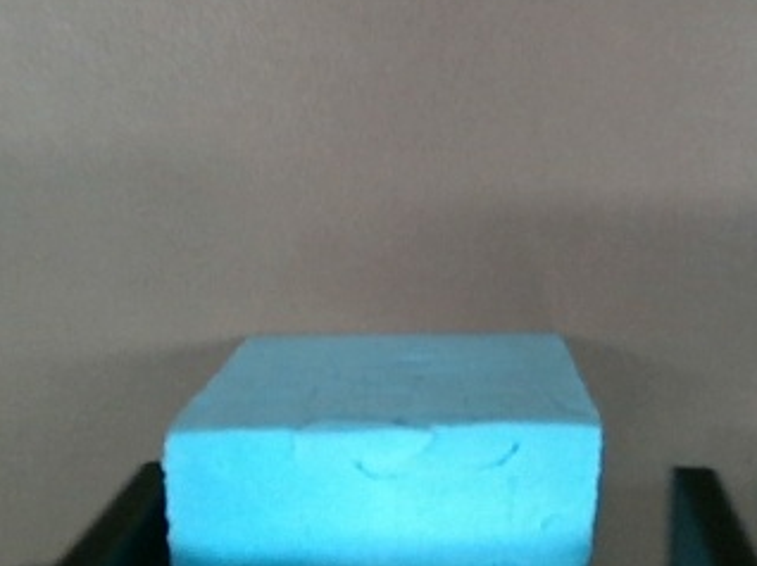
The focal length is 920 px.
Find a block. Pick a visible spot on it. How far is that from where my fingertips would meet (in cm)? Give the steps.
Where the fingertips would meet: at (438, 495), depth ≈ 16.4 cm
Block: at (384, 500), depth ≈ 12.6 cm
Ahead = object depth - fingertip depth = 12.6 - 16.4 = -3.8 cm
Right of the fingertips ≈ -0.5 cm
Down from the fingertips ≈ -1.3 cm
Distance = sqrt(ahead^2 + right^2 + down^2) = sqrt((-3.8)^2 + (-0.5)^2 + (-1.3)^2) = 4.0 cm
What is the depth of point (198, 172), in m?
0.18
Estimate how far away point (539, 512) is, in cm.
12.7
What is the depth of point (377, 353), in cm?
17.1
